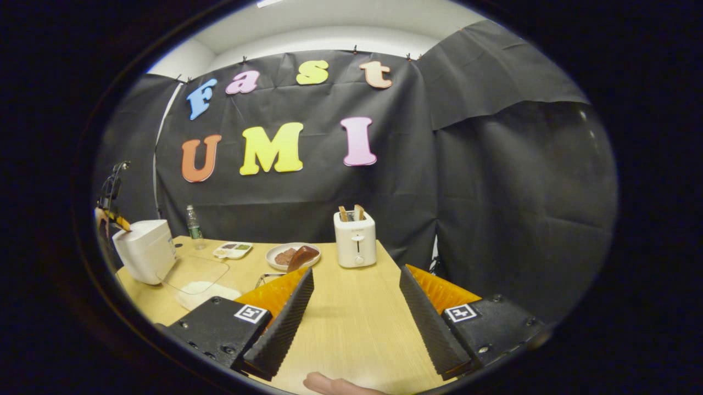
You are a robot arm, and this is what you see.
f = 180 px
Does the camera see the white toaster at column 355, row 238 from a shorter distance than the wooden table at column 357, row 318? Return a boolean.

False

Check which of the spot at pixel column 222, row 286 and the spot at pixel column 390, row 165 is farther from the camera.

The spot at pixel column 390, row 165

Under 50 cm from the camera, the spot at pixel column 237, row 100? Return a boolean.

False

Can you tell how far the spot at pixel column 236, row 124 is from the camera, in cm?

Around 73.7 cm

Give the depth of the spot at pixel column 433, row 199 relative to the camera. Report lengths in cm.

Around 88.7 cm

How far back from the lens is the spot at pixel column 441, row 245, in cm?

Around 86.8 cm

